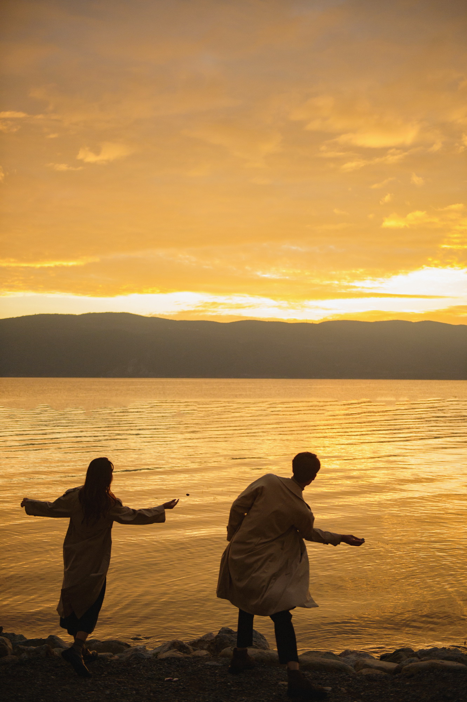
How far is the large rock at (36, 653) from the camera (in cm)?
557.8
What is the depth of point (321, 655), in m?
5.996
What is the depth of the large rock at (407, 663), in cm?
567.4
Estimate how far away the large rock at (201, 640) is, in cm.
628.1
